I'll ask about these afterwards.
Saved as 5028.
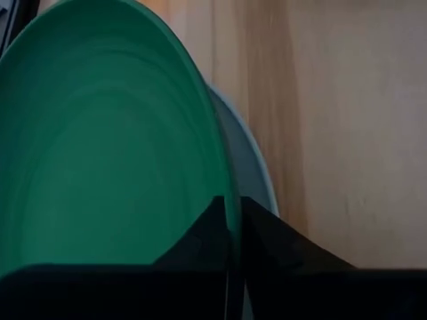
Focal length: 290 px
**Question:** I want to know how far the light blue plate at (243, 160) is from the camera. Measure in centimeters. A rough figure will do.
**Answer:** 14

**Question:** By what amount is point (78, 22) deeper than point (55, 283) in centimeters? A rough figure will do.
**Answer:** 13

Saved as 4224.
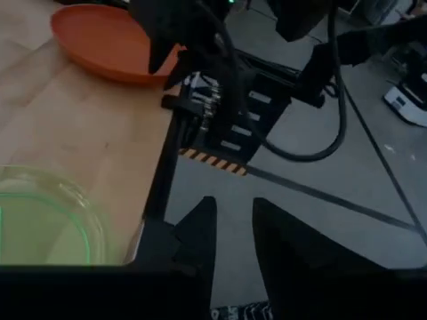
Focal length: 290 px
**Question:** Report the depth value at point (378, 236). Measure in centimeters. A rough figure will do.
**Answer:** 177

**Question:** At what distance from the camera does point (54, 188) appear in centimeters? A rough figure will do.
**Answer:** 25

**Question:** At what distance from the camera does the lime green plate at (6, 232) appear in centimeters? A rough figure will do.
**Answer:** 21

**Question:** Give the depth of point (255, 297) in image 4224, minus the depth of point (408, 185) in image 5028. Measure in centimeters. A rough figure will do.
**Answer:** 107

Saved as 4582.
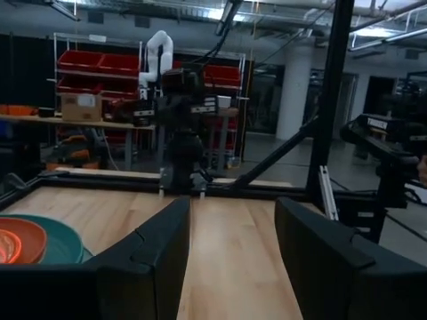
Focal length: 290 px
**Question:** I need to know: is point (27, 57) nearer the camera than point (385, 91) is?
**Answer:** yes

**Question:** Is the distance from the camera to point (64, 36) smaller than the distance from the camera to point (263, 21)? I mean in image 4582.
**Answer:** yes

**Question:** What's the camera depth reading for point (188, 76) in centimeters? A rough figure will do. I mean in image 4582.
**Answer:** 59

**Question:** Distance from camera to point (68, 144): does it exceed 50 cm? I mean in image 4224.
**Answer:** no

